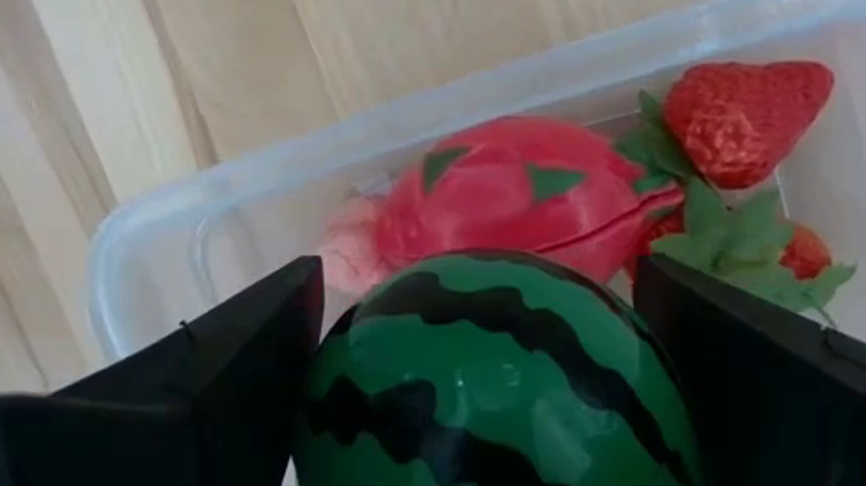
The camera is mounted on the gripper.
Let's figure out how wide the strawberry @ (749, 119) is.
a. 0.03 m
b. 0.06 m
c. 0.02 m
d. 0.01 m
a. 0.03 m
Which is the more distant of the green striped watermelon ball @ (501, 373) and the strawberry @ (749, 119)?
a. the green striped watermelon ball
b. the strawberry
b. the strawberry
